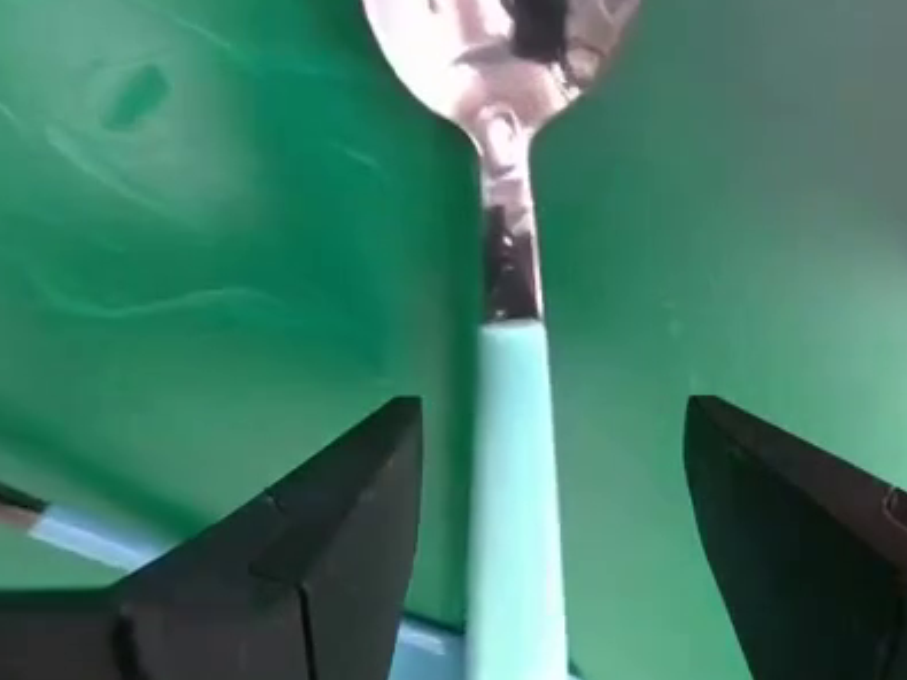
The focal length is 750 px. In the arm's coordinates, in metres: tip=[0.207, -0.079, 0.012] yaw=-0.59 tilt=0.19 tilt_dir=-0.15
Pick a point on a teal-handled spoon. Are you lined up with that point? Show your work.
Teal-handled spoon: pixel (510, 244)
Spot straight below the gripper: (558, 410)
Error right in the picture: about -0.007 m
Error up in the picture: about 0.025 m
Picture right, in the arm's axes = (cos(yaw), sin(yaw)) = (cos(-0.59), sin(-0.59)) = (0.831, -0.556)
Picture up, in the arm's axes = (-sin(yaw), cos(yaw)) = (0.556, 0.831)
Move = error right * picture right + error up * picture up = -0.007 * (0.831, -0.556) + 0.025 * (0.556, 0.831) = (0.008, 0.025) m
Goal = tip + move = (0.207, -0.079) + (0.008, 0.025) = (0.215, -0.054) m
Distance to move = sqrt(0.008^2 + 0.025^2) = 0.026 m
Lined up (within 0.02 m)? 0.026 >= 0.02, so no
